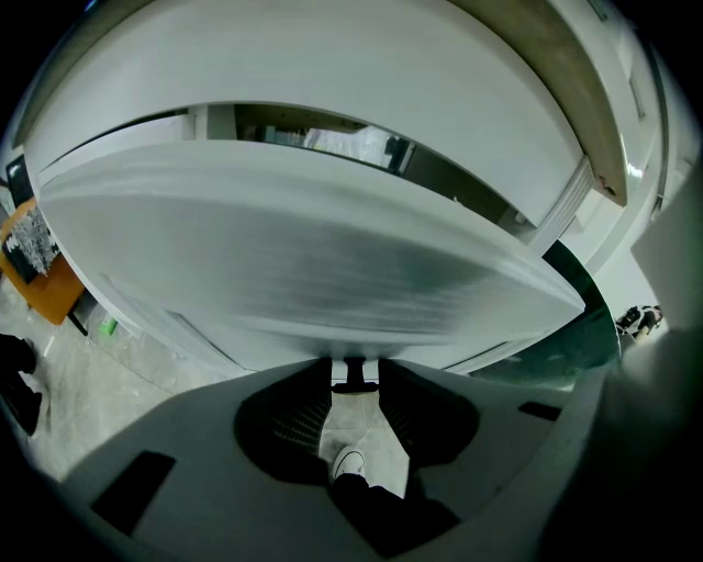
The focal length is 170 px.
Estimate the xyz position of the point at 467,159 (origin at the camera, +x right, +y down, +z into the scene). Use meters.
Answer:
(0.073, -0.076, 0.079)

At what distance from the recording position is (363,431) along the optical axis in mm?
429

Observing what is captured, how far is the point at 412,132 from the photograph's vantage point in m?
0.071

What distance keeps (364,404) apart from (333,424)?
0.124 m

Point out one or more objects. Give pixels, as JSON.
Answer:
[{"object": "drawer", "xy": [298, 265]}]

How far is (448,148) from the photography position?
0.076 metres

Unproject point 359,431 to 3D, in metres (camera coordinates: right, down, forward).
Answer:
(0.023, 0.501, 0.426)

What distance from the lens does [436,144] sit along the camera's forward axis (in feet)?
0.245

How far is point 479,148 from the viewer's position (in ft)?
0.232

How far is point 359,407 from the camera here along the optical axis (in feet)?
1.575

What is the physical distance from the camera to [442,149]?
0.078 meters

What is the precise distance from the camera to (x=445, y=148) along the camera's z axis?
3.00 inches
